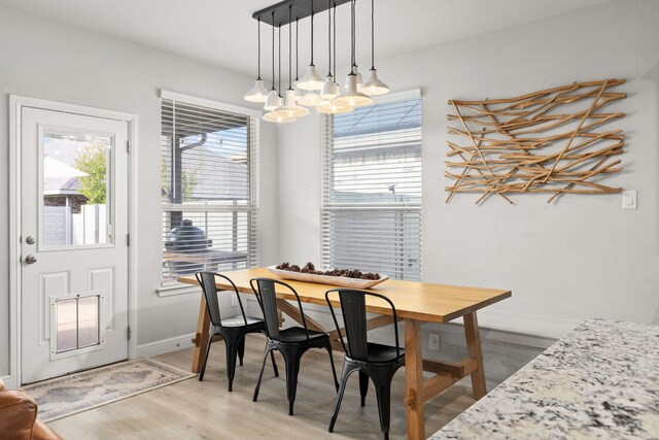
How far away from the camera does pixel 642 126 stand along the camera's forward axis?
10.2ft

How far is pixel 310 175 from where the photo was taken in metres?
4.95

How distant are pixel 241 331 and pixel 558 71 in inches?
112

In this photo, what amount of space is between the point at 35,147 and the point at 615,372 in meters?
3.74

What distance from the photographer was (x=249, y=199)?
507cm

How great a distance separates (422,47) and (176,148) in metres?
2.30

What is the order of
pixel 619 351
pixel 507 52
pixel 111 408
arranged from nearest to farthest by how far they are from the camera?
pixel 619 351
pixel 111 408
pixel 507 52

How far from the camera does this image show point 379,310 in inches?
102

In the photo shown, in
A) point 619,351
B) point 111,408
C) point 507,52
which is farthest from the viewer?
point 507,52

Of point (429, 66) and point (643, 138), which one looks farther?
point (429, 66)

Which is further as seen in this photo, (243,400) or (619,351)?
(243,400)

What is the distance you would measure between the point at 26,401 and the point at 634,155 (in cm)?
341

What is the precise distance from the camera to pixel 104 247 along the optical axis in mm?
3852

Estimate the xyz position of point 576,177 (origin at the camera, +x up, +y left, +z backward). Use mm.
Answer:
(286, -1668, -3320)

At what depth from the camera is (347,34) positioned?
3.85 m

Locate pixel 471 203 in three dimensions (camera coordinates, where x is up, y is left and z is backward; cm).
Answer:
(13, -110, -380)

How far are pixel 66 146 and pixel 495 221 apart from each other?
3252 mm

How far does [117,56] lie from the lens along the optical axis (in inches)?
154

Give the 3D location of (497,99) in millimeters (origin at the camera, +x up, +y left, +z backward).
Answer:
(900, -1257, -3666)

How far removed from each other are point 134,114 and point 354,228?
2157 mm

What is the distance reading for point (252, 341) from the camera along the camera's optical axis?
467 cm

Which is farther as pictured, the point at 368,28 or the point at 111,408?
the point at 368,28

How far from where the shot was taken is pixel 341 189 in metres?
4.75
